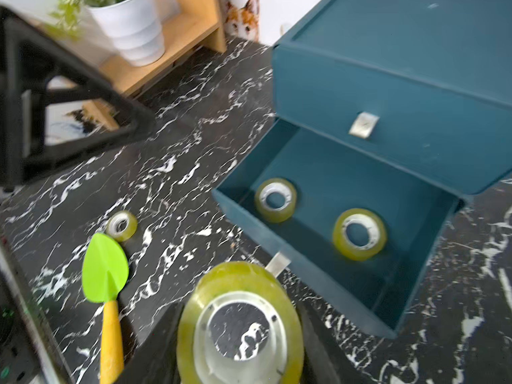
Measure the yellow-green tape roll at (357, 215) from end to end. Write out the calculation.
True size ≈ 5.2 cm
Edges: (340, 252), (377, 215)
Apparent size = √((377 − 340)² + (252 − 215)²) = 52 px
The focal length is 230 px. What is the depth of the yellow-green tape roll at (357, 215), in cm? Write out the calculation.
Distance = focal length × true size / apparent size = 230 × 5.2 / 52 = 23.0 cm
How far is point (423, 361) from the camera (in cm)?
24.4
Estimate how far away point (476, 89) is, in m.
0.134
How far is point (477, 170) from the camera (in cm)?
15.7
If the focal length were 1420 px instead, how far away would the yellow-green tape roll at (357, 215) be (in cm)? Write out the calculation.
Distance = focal length × true size / apparent size = 1420 × 5.2 / 52 = 142.0 cm
